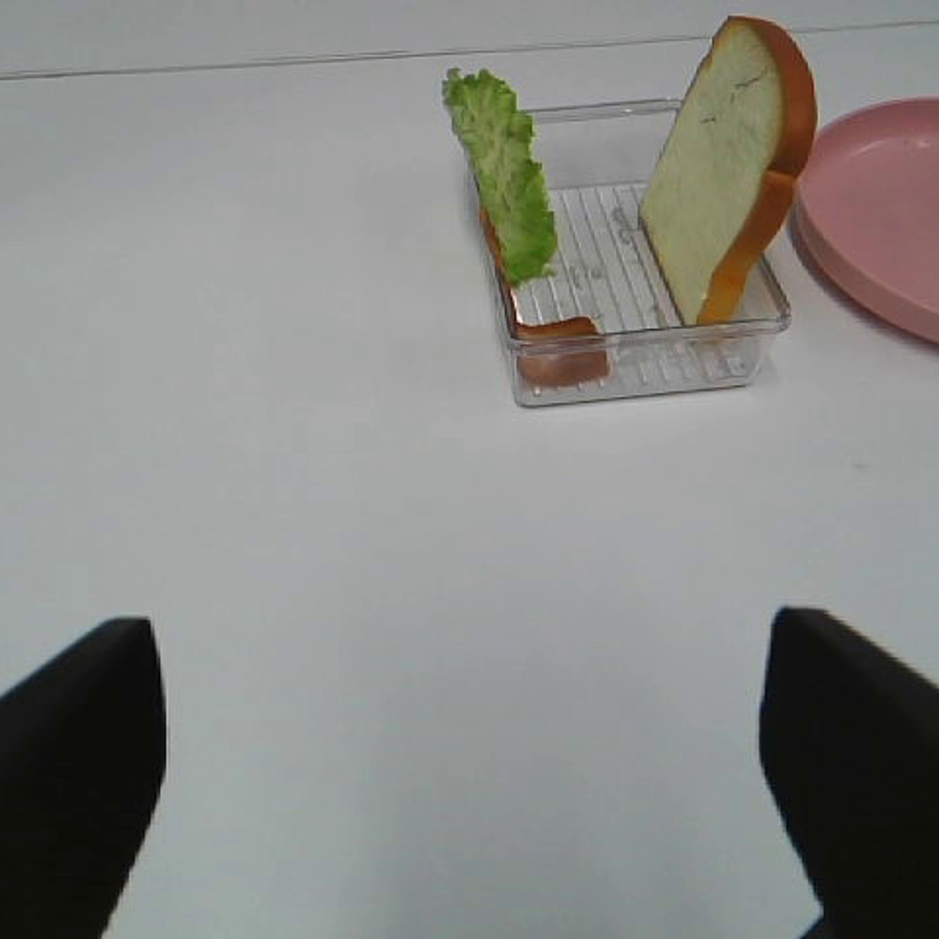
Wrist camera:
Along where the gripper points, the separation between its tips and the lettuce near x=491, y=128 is 42.9 centimetres.
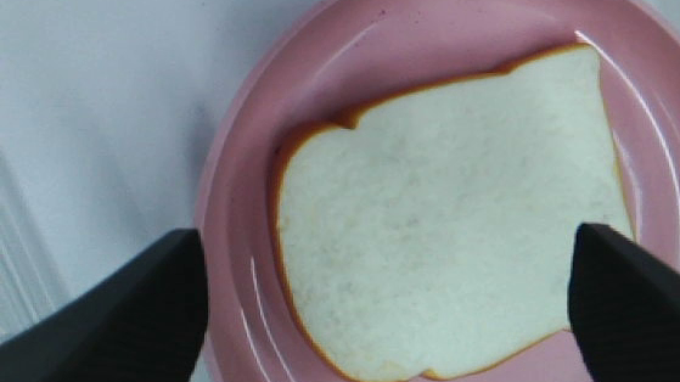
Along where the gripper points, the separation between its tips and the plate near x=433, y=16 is 12.5 centimetres.
